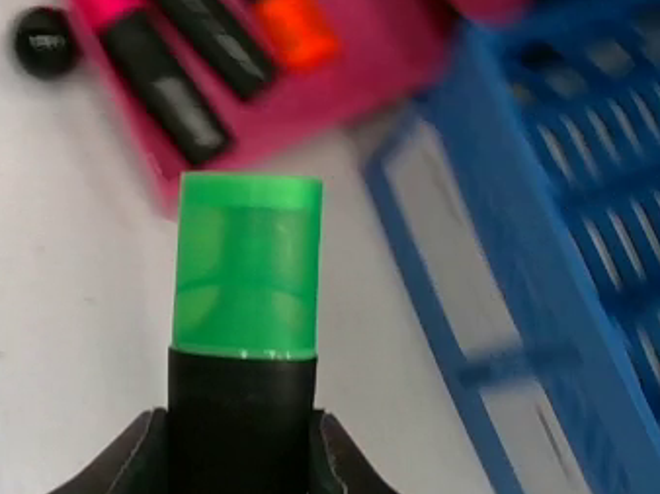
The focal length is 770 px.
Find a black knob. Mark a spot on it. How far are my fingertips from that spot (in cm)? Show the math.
Where the fingertips would meet: pixel (239, 428), depth ~ 14.9 cm
Black knob: pixel (47, 53), depth ~ 31.3 cm
Ahead = object depth - fingertip depth = 31.3 - 14.9 = 16.4 cm
Right of the fingertips ~ -8.6 cm
Down from the fingertips ~ -13.6 cm
Straight-line distance = sqrt(ahead**2 + right**2 + down**2) = sqrt(16.4**2 + (-8.6)**2 + (-13.6)**2) = 23.0 cm
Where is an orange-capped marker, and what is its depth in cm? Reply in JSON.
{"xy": [291, 18], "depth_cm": 33.4}
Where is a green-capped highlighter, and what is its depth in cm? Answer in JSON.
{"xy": [247, 254], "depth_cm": 12.9}
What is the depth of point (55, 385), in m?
0.323
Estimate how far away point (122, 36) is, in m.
0.324
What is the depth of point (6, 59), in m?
0.340
